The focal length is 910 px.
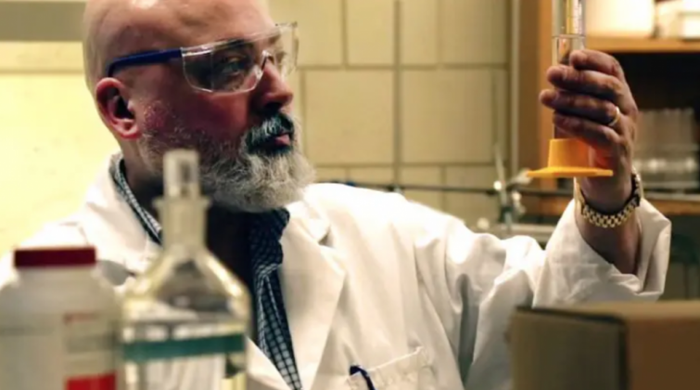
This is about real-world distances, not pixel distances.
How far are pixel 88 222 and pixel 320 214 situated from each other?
38 cm

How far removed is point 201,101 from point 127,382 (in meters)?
0.80

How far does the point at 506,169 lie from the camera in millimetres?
2289

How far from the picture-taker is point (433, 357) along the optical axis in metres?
1.38

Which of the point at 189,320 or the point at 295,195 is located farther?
the point at 295,195

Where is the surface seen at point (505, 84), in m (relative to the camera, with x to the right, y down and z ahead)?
(0.39, -0.28, 2.30)

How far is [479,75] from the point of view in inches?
90.2

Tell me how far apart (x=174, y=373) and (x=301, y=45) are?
1.66 metres

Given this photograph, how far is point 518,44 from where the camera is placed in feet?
7.19

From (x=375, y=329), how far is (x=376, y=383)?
0.09m

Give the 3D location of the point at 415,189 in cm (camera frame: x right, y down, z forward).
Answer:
(16, -1, 224)

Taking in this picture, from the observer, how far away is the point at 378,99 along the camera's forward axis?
2258mm

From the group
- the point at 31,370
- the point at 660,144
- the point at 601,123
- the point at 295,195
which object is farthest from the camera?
the point at 660,144

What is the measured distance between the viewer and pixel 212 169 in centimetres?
133

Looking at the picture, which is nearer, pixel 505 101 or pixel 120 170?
pixel 120 170

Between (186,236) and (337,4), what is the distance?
1.72 m

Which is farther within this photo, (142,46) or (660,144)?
(660,144)

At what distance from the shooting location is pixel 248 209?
1352 millimetres

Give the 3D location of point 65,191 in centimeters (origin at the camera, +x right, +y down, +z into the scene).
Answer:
(-68, -1, 218)

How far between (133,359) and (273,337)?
74 centimetres

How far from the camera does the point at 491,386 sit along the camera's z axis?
55.7 inches

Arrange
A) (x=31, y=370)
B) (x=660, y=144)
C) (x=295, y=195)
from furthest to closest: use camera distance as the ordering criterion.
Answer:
(x=660, y=144)
(x=295, y=195)
(x=31, y=370)

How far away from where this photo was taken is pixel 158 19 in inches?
53.2
